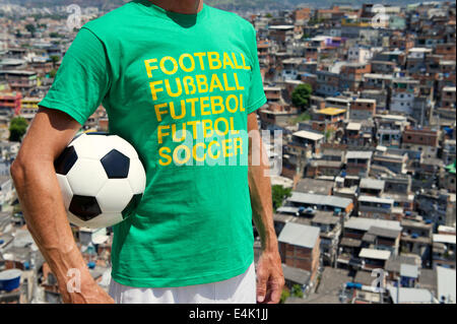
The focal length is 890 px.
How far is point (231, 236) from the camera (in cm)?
217.2
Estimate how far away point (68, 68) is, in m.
1.938
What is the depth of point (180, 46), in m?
2.059
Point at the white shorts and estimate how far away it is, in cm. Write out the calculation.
Pixel: (191, 293)
Endpoints: (111, 296), (255, 288)
Span in the image = √((255 − 111)² + (296 − 288)²) = 144 px
Real span ≈ 34.8 cm
Distance from the camera = focal length × real span / span in the image = 890 × 34.8 / 144 = 215.1 cm
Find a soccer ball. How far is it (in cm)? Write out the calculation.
Pixel: (100, 179)
Endpoints: (96, 132), (103, 227)
Span in the image = √((103 − 96)² + (227 − 132)²) = 95 px
Real span ≈ 21.7 cm
Distance from the camera = focal length × real span / span in the image = 890 × 21.7 / 95 = 203.3 cm
